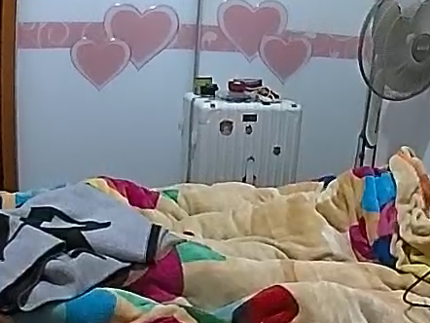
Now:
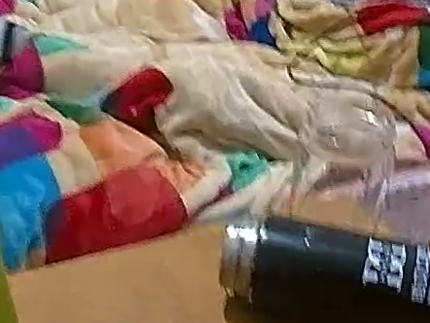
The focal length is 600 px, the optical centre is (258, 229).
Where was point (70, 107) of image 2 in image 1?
[206, 317]
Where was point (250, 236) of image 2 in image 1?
out of view
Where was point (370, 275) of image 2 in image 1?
out of view
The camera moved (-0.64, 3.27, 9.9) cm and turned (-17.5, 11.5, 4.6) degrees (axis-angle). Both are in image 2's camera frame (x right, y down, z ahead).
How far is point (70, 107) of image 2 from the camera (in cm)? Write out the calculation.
Same point in image 1: (206, 317)
Lens distortion: too large to triangulate
Depth ≈ 68.0 cm
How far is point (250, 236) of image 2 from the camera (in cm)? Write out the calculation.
Same point in image 1: out of view, so can't triangulate
Depth ≈ 37.0 cm
